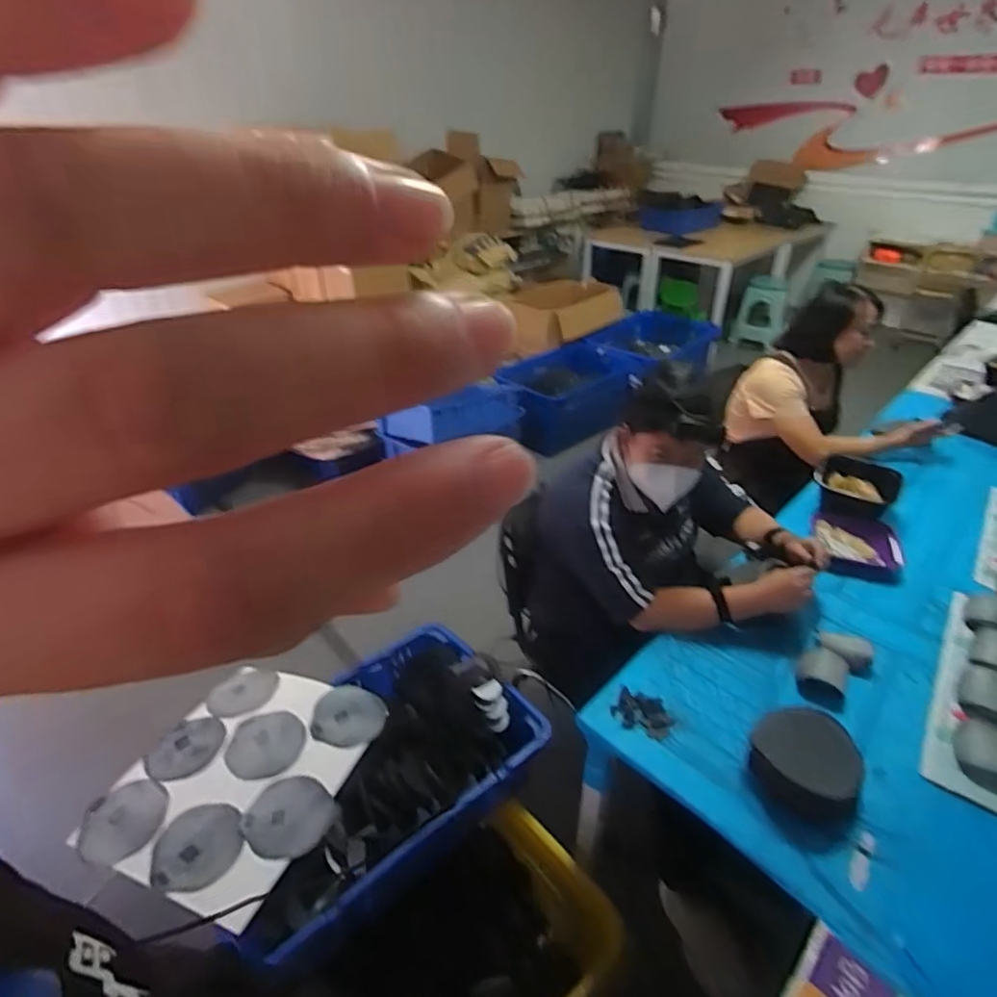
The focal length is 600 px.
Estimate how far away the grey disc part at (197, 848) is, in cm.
104.4
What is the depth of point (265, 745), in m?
1.19
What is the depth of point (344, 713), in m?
1.24
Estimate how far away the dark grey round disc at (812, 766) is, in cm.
91.2
